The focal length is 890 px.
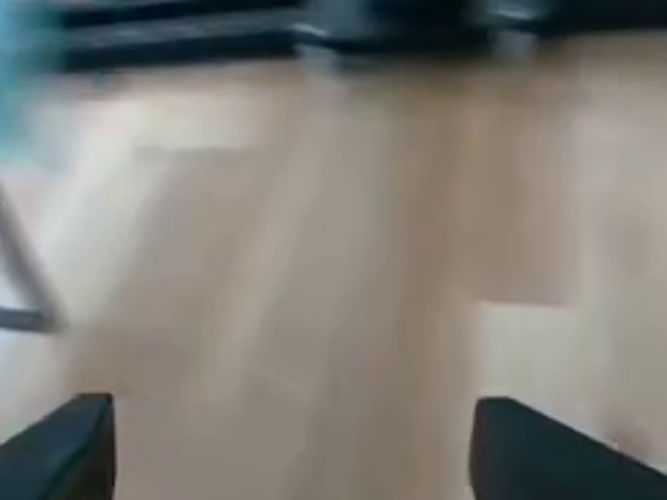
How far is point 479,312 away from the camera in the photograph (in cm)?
35.3

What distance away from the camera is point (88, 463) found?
0.276 feet

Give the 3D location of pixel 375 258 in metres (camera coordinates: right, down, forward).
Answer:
(0.017, 0.004, 0.387)

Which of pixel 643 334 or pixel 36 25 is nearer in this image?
pixel 643 334

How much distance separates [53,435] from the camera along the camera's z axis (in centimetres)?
8.7

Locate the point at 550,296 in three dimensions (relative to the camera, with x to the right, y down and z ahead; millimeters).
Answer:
(83, 18, 354)

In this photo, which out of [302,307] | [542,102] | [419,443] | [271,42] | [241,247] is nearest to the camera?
[419,443]

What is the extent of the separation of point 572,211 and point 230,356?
6.21 inches

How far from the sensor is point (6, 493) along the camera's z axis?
0.238 feet

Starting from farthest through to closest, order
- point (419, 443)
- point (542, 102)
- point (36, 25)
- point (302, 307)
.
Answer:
point (36, 25) > point (542, 102) > point (302, 307) > point (419, 443)

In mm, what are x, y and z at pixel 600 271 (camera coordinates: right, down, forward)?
(103, 9, 360)

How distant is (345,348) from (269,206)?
10.6 cm

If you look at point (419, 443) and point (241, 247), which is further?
point (241, 247)

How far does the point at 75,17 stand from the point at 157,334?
322 mm

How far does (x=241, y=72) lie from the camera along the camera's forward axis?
53.7 cm

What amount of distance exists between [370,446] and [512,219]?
0.430 feet

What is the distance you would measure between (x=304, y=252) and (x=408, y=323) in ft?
0.218

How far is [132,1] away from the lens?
600mm

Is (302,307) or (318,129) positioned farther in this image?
(318,129)

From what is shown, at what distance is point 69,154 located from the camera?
1.635 feet

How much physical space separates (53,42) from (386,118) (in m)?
0.252

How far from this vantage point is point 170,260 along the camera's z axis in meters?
0.408

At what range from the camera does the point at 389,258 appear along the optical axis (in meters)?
0.385
